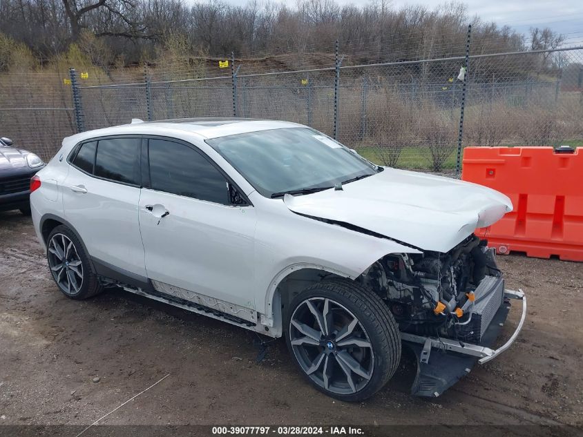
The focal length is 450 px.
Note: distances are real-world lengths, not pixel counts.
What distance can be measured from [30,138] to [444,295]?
570 inches

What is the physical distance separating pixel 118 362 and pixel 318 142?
8.43 feet

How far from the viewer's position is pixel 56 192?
4.59m

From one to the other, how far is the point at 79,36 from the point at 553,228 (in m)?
43.2

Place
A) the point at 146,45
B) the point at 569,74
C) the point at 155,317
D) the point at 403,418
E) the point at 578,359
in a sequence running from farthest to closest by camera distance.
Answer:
the point at 146,45 > the point at 569,74 > the point at 155,317 > the point at 578,359 > the point at 403,418

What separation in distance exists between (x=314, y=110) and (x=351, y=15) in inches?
997

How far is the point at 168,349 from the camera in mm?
3784

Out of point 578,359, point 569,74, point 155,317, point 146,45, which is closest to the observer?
point 578,359

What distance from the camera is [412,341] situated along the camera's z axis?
3055 mm

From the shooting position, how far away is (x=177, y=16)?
4459cm

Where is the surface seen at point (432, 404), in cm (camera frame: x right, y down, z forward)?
(93, 123, 300)

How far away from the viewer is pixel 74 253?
4.63 meters

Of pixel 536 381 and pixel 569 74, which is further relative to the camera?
pixel 569 74

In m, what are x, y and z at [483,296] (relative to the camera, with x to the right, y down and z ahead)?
(1.38, 0.56, 3.25)

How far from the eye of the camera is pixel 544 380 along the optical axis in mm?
3191

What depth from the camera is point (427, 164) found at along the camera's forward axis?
1124cm

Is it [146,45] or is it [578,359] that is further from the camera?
[146,45]

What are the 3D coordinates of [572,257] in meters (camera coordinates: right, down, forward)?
(3.35, 0.47, 5.40)

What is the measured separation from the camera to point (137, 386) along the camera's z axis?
10.8 feet

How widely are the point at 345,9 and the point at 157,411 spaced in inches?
1461

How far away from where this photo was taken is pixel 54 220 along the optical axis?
15.6 ft

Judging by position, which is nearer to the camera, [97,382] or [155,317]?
[97,382]

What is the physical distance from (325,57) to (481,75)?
945 inches
